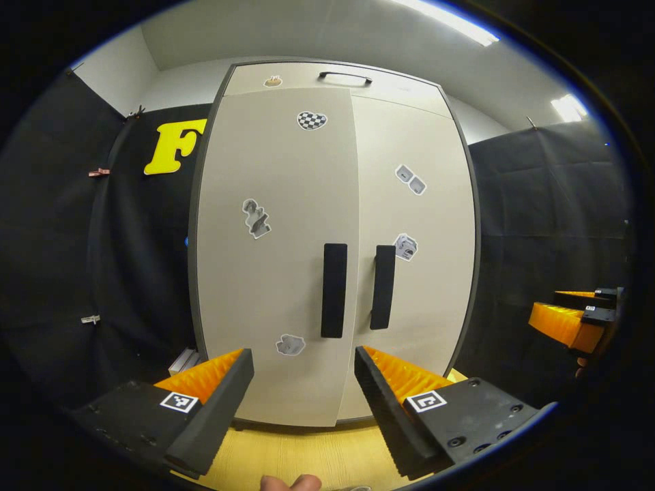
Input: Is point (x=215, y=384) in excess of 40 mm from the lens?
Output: yes
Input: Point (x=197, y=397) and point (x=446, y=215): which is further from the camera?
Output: point (x=446, y=215)
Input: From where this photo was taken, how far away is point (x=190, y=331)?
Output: around 737 mm
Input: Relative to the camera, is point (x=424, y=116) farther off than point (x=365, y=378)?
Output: yes
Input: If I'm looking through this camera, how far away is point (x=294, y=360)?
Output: around 314 mm
